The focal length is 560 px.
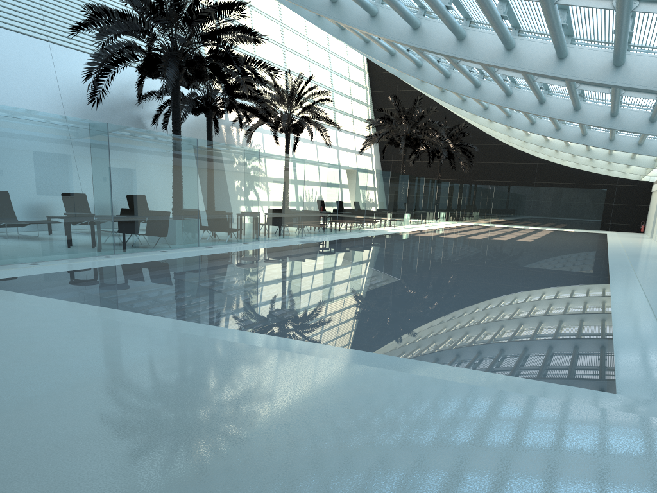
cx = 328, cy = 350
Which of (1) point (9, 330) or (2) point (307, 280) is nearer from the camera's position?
(1) point (9, 330)

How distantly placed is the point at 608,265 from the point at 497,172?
26.9 metres

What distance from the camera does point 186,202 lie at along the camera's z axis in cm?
1381

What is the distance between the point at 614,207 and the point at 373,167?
55.2ft

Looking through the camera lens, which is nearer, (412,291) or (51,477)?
(51,477)

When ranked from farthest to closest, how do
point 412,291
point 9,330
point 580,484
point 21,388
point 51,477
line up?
1. point 412,291
2. point 9,330
3. point 21,388
4. point 580,484
5. point 51,477

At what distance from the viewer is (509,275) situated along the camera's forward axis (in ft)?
39.7

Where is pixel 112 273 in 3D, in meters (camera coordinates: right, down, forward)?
(-3.77, -1.34, 9.76)

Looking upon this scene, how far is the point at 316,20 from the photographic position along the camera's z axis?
18.0m

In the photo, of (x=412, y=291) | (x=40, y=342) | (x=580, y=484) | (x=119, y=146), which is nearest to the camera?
(x=580, y=484)

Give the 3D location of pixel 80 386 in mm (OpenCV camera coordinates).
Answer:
(-1833, 267, 4135)

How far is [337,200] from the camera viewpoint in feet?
70.7

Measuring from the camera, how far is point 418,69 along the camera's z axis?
55.6 ft

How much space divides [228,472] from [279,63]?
104 feet

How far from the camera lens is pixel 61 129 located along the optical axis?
10400 mm

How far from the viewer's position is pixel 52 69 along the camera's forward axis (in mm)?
17649

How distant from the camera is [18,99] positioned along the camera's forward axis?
652 inches

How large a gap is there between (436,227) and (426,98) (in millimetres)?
14371

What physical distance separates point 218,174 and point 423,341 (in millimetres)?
10549

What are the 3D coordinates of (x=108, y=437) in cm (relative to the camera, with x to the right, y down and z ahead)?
(-131, 52, 333)

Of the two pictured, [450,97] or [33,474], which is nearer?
[33,474]

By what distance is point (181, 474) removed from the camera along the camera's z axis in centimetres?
294

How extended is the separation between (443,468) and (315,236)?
1766 centimetres
